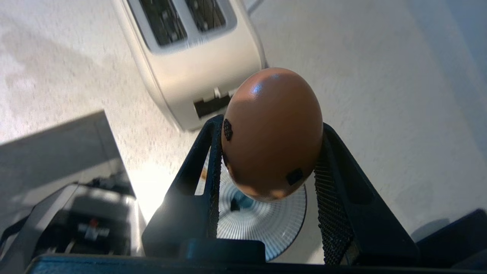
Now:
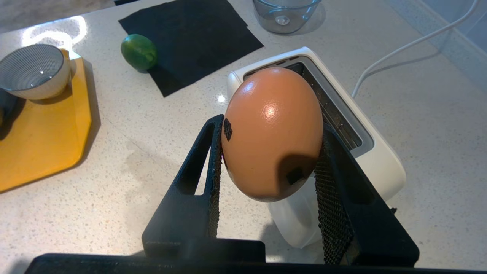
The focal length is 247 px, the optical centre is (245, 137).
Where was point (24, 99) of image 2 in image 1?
out of view
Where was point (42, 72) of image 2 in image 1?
out of view
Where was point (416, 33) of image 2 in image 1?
out of view
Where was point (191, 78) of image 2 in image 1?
out of view
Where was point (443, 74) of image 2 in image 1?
out of view
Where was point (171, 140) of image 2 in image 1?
[53, 25]
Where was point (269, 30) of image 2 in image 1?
out of view
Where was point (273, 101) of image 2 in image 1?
moved
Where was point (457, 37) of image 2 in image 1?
out of view
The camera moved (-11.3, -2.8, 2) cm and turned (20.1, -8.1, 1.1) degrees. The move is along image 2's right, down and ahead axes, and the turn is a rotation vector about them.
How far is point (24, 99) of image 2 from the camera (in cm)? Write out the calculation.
Match in image 1: out of view, so can't triangulate
Depth ≈ 47.4 cm
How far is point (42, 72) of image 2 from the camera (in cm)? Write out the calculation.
Match in image 1: out of view, so can't triangulate
Depth ≈ 48.5 cm
